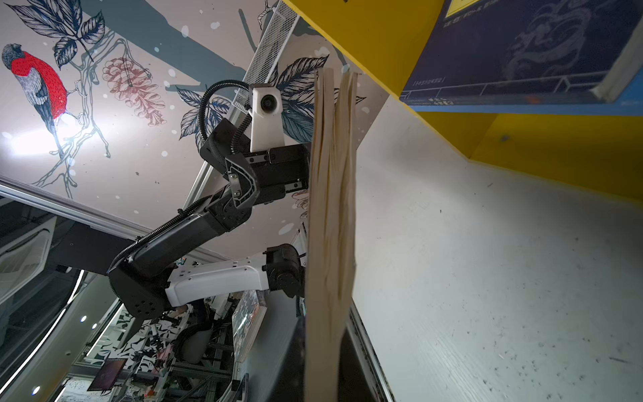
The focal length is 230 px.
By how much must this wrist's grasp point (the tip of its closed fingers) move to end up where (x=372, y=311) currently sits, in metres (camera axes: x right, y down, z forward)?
(0.091, 0.133, 0.296)

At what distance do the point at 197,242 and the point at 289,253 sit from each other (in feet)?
0.611

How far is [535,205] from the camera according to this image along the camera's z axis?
0.254m

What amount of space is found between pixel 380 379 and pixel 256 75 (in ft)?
2.221

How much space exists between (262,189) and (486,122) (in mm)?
332

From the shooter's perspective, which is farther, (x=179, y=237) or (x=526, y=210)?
(x=179, y=237)

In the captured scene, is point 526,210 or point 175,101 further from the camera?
point 175,101

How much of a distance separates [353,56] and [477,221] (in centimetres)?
25.3

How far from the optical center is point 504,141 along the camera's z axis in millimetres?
302

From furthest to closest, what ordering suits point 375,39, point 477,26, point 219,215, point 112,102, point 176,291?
1. point 112,102
2. point 176,291
3. point 219,215
4. point 375,39
5. point 477,26

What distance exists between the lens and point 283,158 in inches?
12.59

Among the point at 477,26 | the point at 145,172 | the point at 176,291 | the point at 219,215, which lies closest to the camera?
the point at 477,26

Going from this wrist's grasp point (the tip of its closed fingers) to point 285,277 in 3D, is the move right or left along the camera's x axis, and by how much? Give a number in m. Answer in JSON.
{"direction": "left", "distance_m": 0.072}

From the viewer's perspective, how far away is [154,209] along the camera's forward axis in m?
0.719

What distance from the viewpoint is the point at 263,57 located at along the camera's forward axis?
23.55 inches

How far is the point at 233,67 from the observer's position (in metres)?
0.630

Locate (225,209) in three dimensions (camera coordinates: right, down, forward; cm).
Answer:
(-16.6, 2.0, 39.4)

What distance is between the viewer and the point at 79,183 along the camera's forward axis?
649 mm

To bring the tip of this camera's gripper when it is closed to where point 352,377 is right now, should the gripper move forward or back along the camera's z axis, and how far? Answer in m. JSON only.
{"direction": "back", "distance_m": 0.031}

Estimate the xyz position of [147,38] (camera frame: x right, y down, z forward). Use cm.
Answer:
(-44.0, -37.8, 57.1)

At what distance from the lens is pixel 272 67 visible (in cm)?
60.0

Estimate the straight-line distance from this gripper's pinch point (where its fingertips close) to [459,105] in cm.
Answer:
22.0

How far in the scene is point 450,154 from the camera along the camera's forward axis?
1.262 ft

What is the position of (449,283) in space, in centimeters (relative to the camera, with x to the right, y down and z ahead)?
(17.1, 10.6, 30.0)

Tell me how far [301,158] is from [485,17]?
0.778 ft

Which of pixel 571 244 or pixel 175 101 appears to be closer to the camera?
pixel 571 244

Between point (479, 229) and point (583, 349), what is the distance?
0.446ft
